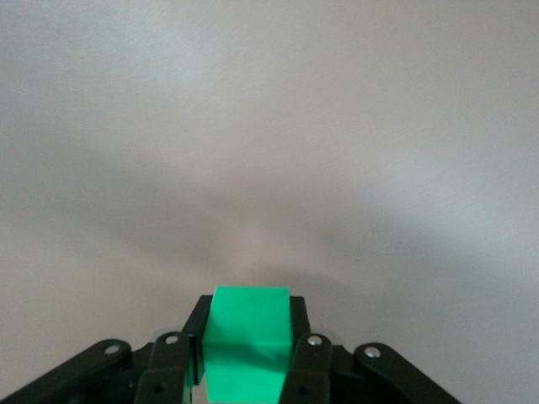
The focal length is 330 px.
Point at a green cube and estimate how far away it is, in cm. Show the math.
Position in the image: (248, 332)
Edge pixels: (202, 344), (291, 344)
Span in the image = 291 - 202 = 89 px
Real span ≈ 3.4 cm
Distance = focal length × real span / span in the image = 330 × 3.4 / 89 = 12.6 cm
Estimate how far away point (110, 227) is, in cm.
22.9
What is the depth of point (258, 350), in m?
0.125
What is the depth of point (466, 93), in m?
0.216
